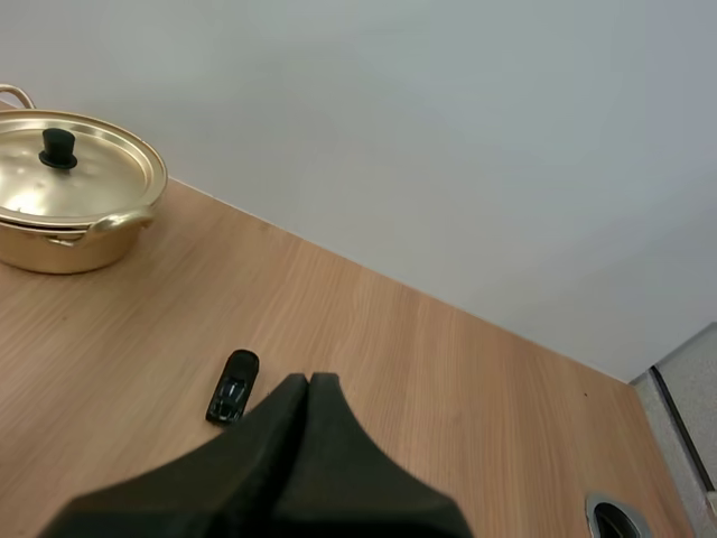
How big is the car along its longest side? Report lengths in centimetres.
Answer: About 6.5 cm
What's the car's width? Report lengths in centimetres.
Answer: About 2.7 cm
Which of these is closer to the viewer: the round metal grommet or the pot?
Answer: The pot
